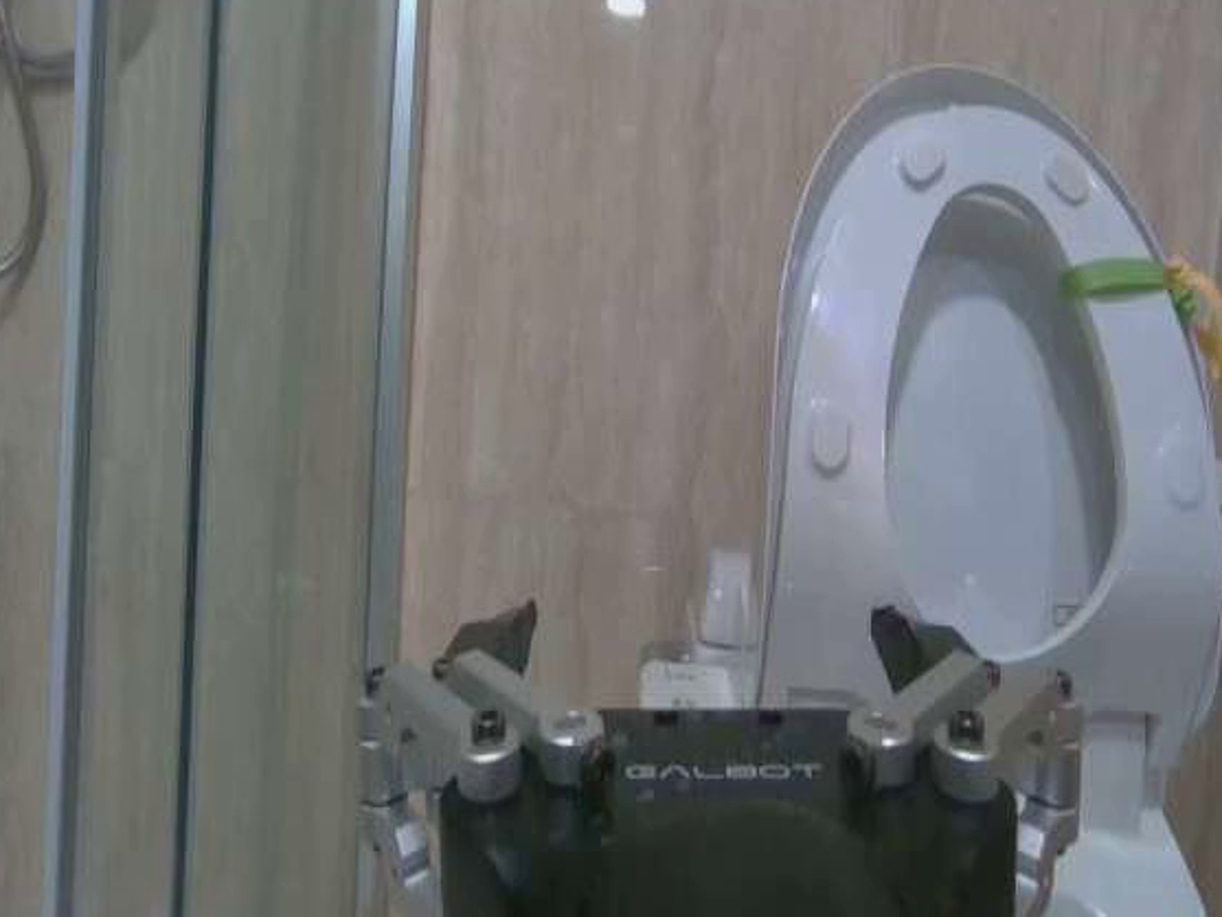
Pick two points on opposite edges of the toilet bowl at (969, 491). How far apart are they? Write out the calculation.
True size ≈ 36.1 cm
Opposite edges: (771, 482), (1218, 503)
Apparent size = √((1218 - 771)² + (503 - 482)²) = 447 px
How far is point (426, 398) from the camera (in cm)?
88.6
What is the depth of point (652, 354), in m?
0.91
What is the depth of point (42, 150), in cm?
81.8
